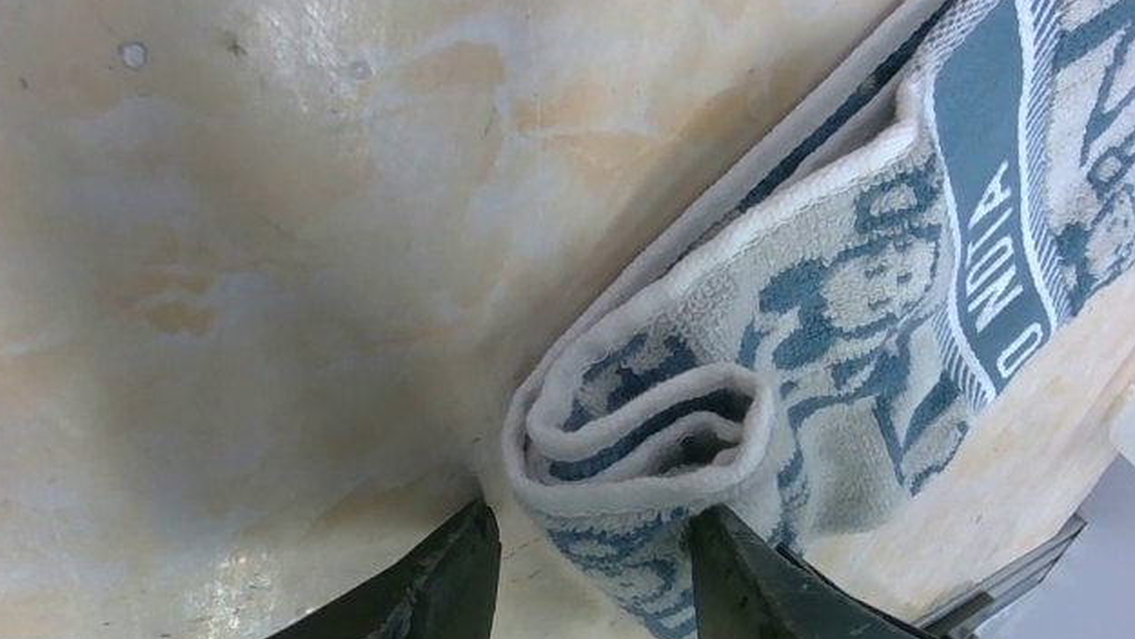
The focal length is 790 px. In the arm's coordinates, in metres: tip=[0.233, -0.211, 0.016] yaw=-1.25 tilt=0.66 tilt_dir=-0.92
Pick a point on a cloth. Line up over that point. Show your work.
Cloth: pixel (827, 265)
Spot straight below the gripper: (586, 517)
Gap right in the image ≈ 0.048 m
Gap up in the image ≈ 0.041 m
Image right, in the arm's axes = (cos(yaw), sin(yaw)) = (cos(-1.25), sin(-1.25)) = (0.315, -0.949)
Image up, in the arm's axes = (-sin(yaw), cos(yaw)) = (0.949, 0.315)
Move = gap right · image right + gap up · image up = 0.048 · (0.315, -0.949) + 0.041 · (0.949, 0.315) = (0.054, -0.033) m
Target = tip + move = (0.233, -0.211) + (0.054, -0.033) = (0.287, -0.244) m
Length of the move = √(0.054² + (-0.033)²) = 0.063 m
Lined up before moving (within 0.02 m)? 0.063 ≥ 0.02, so no
